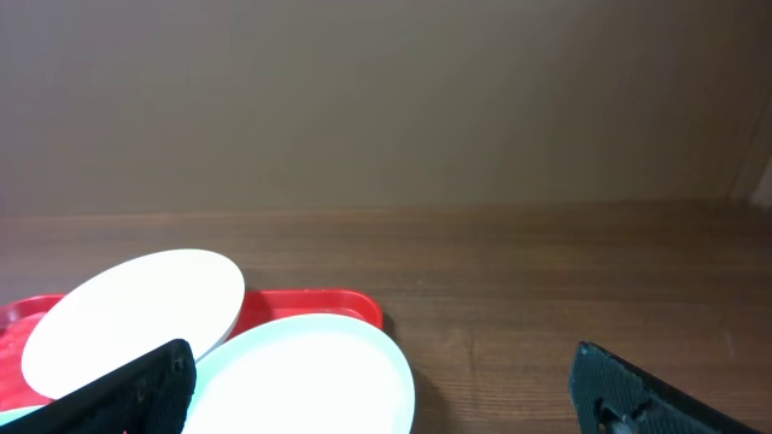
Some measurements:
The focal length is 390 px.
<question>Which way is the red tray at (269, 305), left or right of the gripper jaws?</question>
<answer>left</answer>
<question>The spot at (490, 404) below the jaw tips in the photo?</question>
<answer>yes</answer>
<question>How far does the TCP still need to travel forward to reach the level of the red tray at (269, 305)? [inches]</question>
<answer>10.0 inches</answer>
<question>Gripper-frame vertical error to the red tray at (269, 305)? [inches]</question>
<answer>7.1 inches down</answer>
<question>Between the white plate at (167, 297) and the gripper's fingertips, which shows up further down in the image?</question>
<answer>the gripper's fingertips</answer>
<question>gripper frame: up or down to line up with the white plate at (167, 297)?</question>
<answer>down</answer>
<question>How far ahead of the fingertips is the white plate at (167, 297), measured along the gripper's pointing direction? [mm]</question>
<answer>263 millimetres</answer>
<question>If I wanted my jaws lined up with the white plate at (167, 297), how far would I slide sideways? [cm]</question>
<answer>22.8 centimetres to the left</answer>
